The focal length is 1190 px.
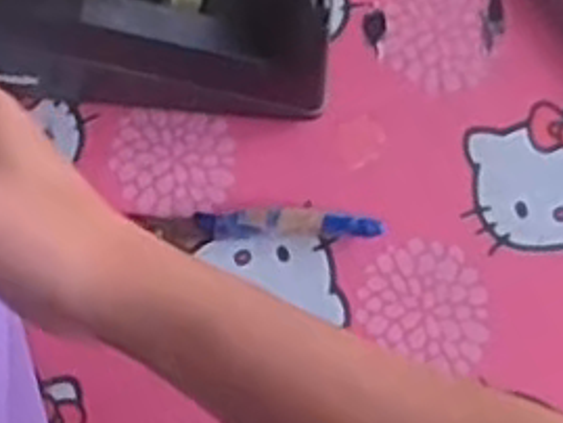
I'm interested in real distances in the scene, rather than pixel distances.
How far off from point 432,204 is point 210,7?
155mm

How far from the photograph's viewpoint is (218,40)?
562 millimetres

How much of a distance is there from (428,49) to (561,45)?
7.0 cm

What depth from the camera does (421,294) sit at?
60.4cm

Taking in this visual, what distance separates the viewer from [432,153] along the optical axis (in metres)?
0.624

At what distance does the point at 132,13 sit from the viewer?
1.767 feet

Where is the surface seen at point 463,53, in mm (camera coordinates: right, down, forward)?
(96, -84, 640)

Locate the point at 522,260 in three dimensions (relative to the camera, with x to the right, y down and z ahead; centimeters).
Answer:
(12.0, 2.4, 61.1)

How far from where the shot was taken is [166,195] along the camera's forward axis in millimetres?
607

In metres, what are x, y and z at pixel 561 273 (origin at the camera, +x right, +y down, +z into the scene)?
(0.139, 0.030, 0.610)

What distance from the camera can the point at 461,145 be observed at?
24.69 inches

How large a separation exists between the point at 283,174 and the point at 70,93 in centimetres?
12.1

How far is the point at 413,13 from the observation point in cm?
64.4

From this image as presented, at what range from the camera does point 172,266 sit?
0.416 metres

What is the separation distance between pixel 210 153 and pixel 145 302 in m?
0.211

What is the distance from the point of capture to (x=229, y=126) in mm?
615
